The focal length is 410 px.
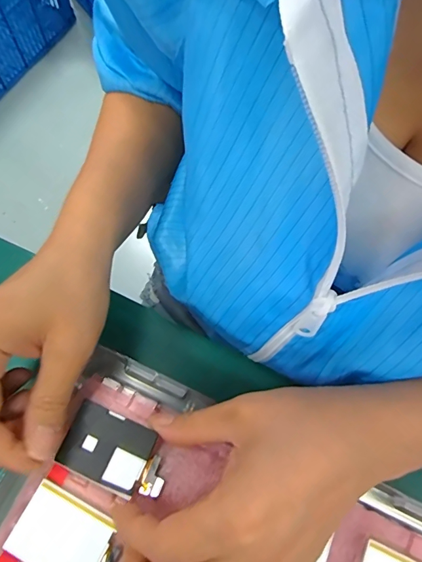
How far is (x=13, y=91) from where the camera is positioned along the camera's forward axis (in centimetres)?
122.8

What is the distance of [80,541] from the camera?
19.7 cm

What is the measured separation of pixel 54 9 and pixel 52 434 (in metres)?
1.43

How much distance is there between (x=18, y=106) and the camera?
1240 millimetres

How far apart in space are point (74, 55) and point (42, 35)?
10.3cm

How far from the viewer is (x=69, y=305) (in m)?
0.20

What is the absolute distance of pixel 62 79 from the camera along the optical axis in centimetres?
131.3

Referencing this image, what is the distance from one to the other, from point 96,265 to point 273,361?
0.11 metres

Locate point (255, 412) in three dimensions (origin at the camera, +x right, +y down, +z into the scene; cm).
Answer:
(2.1, 6.2, 19.3)

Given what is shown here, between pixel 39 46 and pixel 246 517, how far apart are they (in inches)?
58.54

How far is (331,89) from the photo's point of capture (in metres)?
0.12

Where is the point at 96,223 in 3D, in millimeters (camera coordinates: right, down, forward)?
(-68, -34, 239)

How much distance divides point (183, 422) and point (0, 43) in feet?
4.41

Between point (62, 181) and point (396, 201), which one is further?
point (62, 181)

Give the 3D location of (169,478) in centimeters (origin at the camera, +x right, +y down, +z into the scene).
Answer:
(-2.2, 10.3, 21.2)

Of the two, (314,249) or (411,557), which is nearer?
(314,249)

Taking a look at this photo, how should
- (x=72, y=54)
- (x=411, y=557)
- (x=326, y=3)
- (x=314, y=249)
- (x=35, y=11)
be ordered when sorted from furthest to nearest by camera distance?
(x=72, y=54) → (x=35, y=11) → (x=411, y=557) → (x=314, y=249) → (x=326, y=3)

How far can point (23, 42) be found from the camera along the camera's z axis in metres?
1.22

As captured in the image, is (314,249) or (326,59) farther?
(314,249)

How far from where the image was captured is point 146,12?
0.19 m

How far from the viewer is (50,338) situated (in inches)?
7.97

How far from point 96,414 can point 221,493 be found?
3.71 inches

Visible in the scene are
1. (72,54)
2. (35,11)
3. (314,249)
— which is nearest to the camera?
(314,249)
